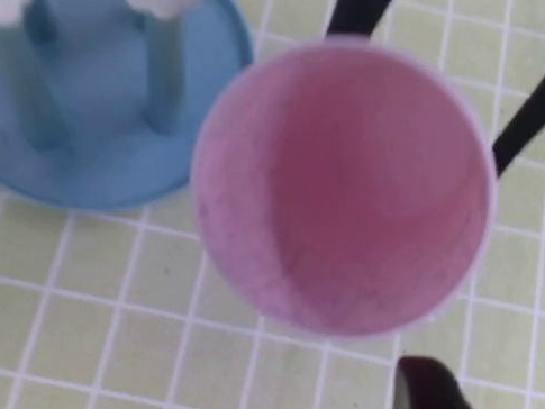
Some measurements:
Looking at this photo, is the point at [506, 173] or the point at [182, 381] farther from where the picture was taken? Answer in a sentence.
That would be the point at [506, 173].
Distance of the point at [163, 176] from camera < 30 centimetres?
No.
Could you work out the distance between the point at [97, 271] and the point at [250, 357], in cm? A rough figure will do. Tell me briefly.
About 10 centimetres apart.
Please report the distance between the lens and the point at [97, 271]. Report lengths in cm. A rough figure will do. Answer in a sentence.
It's about 39 centimetres away.
